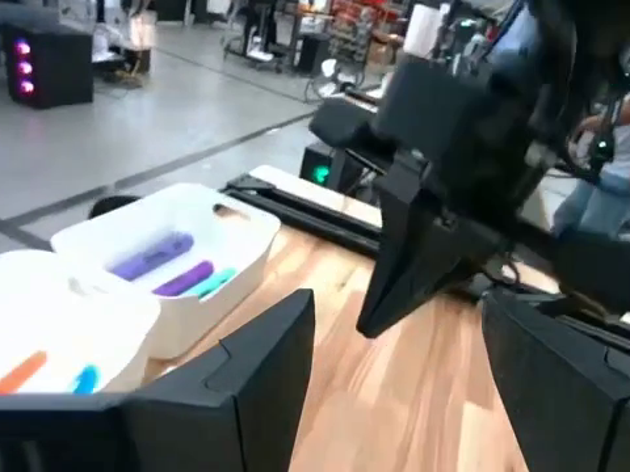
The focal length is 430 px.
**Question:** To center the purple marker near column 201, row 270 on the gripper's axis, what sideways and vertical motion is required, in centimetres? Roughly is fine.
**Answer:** Left 20 centimetres, down 14 centimetres

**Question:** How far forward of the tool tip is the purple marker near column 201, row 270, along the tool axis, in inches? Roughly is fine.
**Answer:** 14 inches

